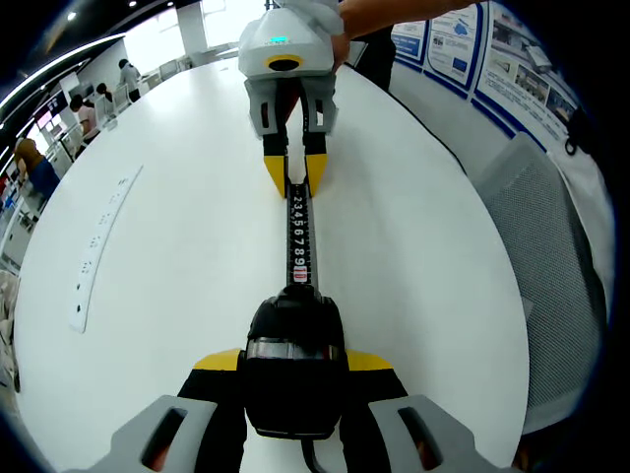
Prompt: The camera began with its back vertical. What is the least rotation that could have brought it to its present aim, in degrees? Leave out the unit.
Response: 57

